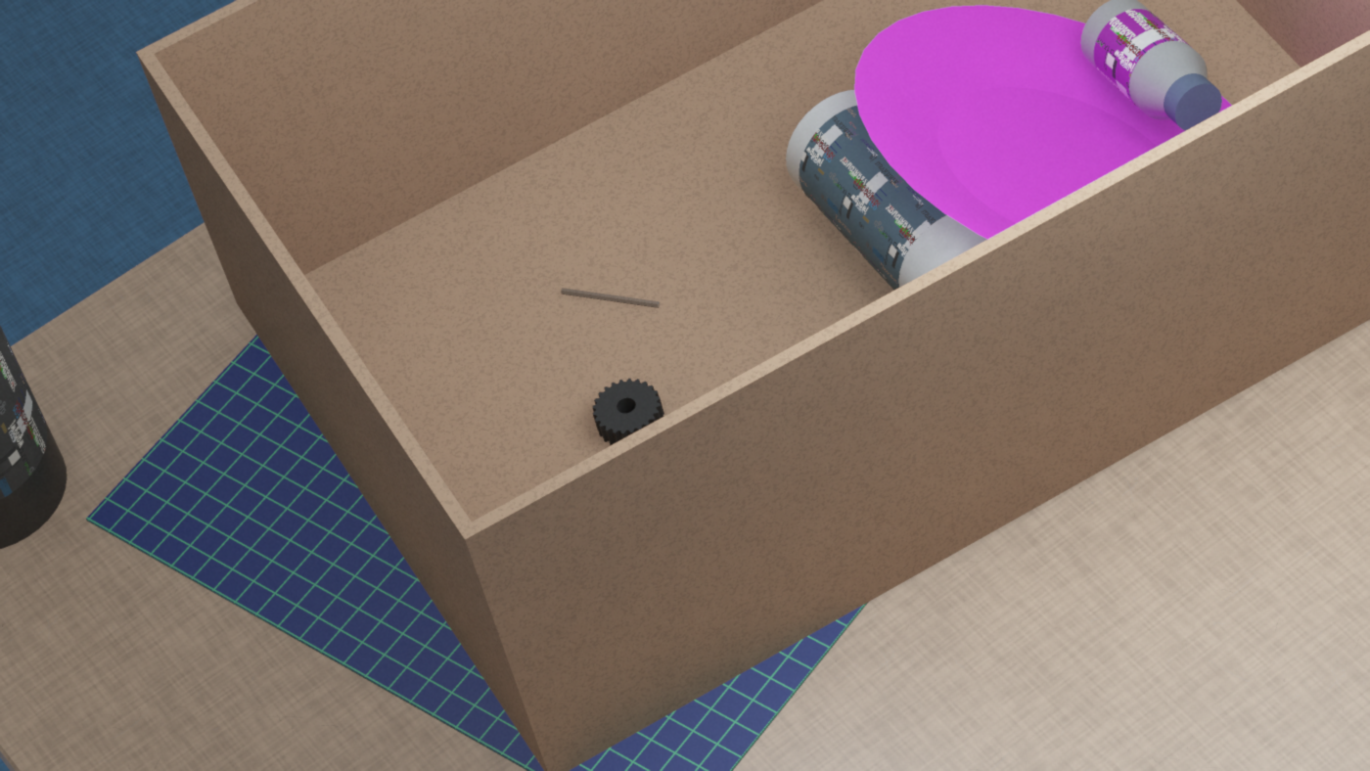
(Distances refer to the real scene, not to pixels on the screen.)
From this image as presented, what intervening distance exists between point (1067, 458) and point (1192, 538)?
0.260ft

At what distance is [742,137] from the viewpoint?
2.400 meters

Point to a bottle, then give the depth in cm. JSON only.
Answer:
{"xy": [1150, 64], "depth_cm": 228.3}

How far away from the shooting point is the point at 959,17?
2.344 meters

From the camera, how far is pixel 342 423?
2.201 meters

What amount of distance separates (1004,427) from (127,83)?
156.6cm

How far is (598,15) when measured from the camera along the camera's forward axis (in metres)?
2.368

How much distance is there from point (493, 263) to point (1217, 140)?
491mm

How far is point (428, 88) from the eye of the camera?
233.9 cm

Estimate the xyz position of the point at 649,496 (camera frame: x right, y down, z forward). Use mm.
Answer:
(-18, 55, 2029)

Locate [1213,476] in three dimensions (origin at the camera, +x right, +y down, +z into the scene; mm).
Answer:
(285, 49, 2202)

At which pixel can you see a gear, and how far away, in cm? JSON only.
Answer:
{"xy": [625, 409], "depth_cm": 228.4}

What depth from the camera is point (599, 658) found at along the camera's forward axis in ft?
6.886

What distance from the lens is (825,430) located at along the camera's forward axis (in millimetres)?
2065

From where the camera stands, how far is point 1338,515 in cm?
217.3

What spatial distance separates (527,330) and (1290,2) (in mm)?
474

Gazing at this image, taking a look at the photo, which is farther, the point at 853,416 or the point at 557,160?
the point at 557,160

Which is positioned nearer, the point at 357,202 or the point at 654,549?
the point at 654,549

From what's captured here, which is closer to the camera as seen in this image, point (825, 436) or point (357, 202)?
point (825, 436)
